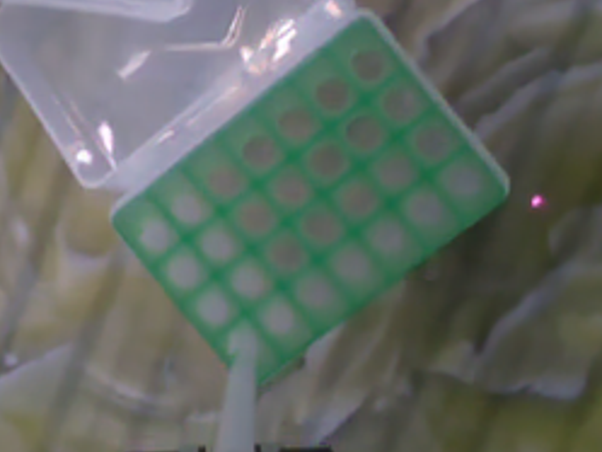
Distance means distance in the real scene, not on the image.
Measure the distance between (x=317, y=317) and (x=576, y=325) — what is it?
19.5 centimetres

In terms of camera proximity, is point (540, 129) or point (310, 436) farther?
point (310, 436)

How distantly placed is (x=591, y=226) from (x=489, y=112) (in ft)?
0.244

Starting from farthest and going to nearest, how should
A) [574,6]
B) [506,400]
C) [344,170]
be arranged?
1. [506,400]
2. [574,6]
3. [344,170]

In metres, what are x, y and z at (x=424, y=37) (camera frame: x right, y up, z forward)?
(0.058, 0.089, 0.517)

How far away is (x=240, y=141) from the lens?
39.5 centimetres

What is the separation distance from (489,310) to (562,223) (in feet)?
0.181

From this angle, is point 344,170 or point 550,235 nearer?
point 344,170

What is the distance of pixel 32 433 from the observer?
561mm

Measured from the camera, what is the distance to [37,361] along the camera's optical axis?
55.3cm

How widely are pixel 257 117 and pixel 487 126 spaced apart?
0.170 m

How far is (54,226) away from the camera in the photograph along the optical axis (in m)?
0.538

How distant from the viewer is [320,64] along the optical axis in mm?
390

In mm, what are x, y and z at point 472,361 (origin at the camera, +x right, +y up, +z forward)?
(85, -67, 552)

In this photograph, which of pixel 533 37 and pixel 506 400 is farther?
pixel 506 400

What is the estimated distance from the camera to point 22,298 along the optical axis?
0.546m

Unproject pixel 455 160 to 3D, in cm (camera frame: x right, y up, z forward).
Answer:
(5.5, 2.3, 39.2)

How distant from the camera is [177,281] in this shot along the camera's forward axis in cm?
40.2

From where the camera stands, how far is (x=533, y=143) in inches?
20.78

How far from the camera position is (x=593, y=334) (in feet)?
1.799

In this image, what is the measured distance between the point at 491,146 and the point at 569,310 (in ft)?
0.297

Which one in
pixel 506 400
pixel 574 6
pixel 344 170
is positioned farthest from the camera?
pixel 506 400

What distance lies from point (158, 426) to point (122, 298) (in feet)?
0.227
